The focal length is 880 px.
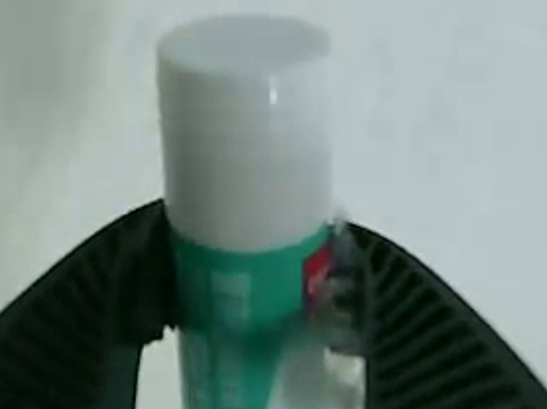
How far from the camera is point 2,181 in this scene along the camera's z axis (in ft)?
0.700

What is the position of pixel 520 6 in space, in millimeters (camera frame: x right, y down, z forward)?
(66, -52, 231)

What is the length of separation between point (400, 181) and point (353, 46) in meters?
0.040

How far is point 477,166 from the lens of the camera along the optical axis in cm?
24.3

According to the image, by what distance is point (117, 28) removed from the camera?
20.8 centimetres

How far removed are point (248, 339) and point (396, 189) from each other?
119mm

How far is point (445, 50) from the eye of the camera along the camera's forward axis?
23.0 cm

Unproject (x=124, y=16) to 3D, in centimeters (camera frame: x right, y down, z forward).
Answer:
(-3.5, -4.5, 20.7)

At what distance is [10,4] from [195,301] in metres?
0.105

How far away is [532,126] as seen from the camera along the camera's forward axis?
0.798 feet

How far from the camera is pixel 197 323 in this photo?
0.131 m

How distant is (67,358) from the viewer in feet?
0.354

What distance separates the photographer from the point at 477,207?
24.7cm

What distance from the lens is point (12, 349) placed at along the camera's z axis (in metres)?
0.109

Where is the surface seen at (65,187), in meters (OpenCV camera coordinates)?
(-0.051, -0.004, 0.217)

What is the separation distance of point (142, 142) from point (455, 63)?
0.085m
